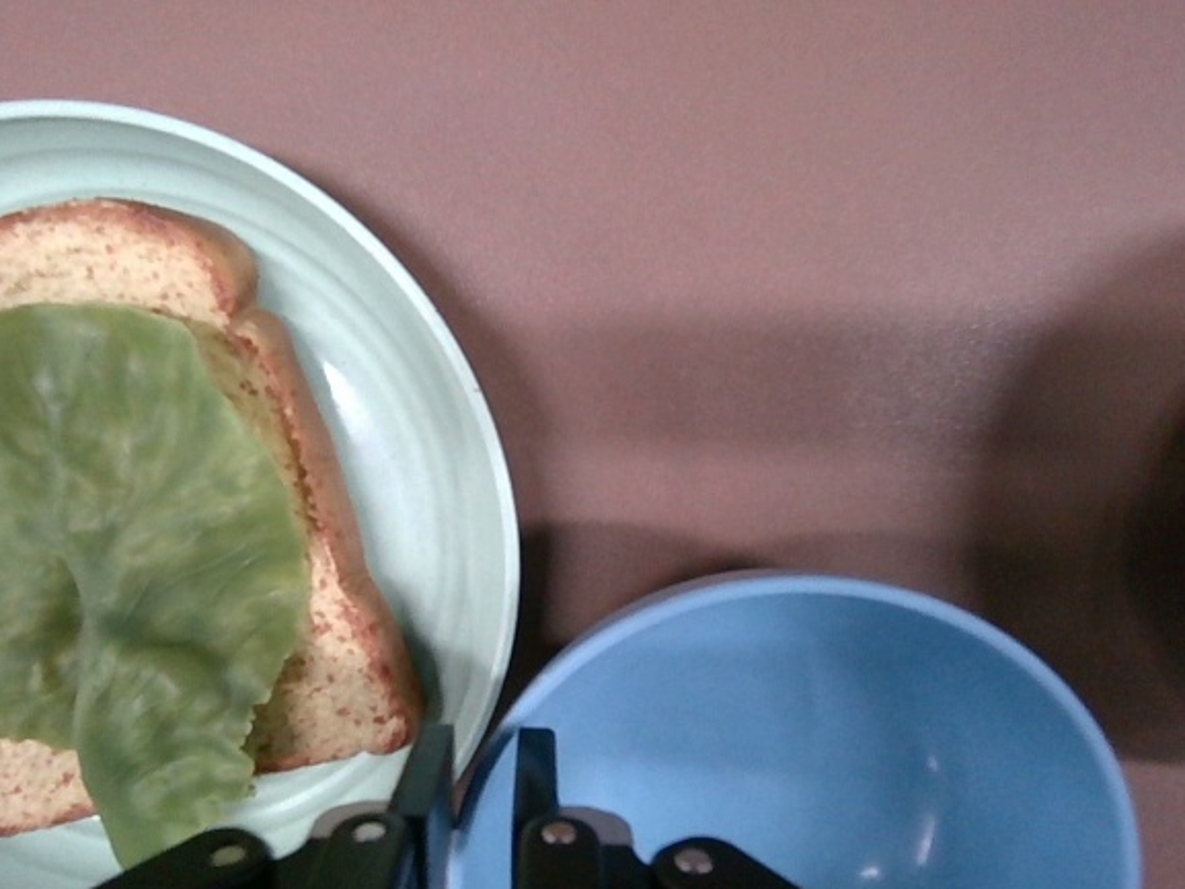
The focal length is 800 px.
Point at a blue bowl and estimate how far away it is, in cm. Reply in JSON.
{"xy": [849, 729], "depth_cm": 19.2}
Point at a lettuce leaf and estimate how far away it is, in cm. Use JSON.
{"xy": [87, 549], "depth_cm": 17.5}
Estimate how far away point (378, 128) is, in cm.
18.6
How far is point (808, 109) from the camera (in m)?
0.182
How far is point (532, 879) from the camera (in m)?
0.105
